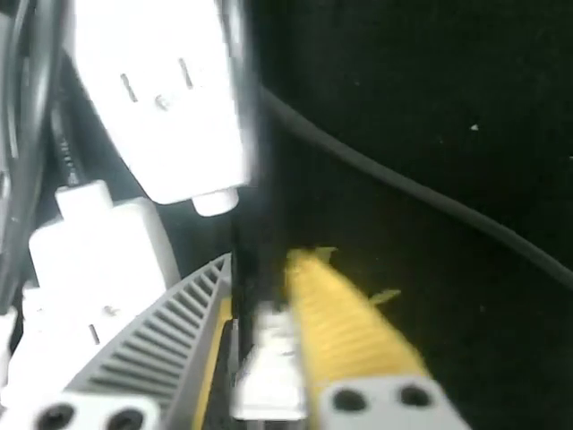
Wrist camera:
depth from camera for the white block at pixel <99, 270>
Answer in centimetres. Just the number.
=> 10
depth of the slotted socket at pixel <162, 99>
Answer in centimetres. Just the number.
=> 8
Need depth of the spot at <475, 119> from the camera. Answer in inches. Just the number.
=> 4
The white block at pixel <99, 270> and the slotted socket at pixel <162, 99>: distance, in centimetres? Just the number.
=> 4
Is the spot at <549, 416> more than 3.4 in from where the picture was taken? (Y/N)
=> Y
